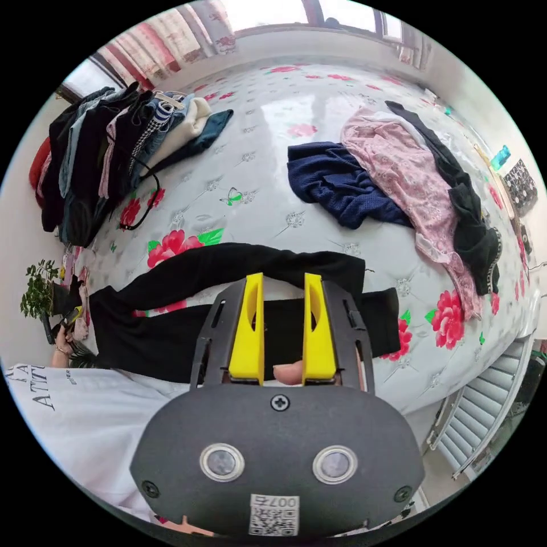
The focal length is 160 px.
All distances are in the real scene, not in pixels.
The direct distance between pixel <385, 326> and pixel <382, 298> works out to 5.4 centimeters.
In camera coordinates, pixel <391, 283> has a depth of 26.0 centimeters.
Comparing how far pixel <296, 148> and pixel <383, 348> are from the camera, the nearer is pixel <383, 348>.
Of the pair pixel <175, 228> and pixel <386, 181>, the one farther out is pixel <175, 228>.
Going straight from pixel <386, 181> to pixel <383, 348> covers 34.5 centimeters.
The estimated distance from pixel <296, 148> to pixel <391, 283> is 36.9 centimeters.
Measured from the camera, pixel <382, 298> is 25.3 centimeters away.
